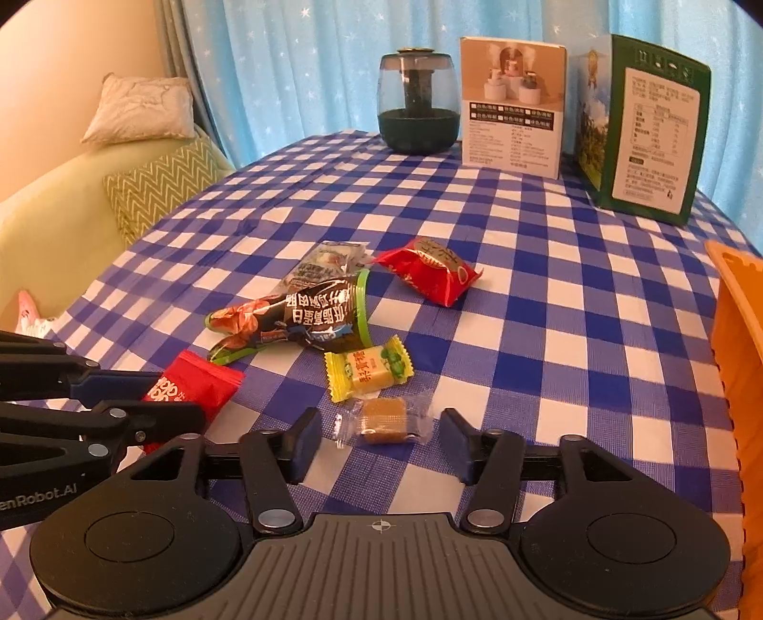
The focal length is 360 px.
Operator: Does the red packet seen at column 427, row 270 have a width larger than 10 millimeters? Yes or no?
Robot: yes
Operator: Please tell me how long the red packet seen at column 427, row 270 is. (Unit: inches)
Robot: Probably 2.0 inches.
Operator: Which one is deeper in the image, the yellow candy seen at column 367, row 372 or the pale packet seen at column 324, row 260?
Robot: The pale packet sits farther back.
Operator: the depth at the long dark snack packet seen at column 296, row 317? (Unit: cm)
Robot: The long dark snack packet seen at column 296, row 317 sits about 19.7 centimeters away.
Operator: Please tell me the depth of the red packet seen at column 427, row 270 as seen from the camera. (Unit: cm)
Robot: Maybe 22.4 centimeters.
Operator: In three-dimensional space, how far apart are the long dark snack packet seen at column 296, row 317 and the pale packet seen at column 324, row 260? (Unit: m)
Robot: ~0.067 meters
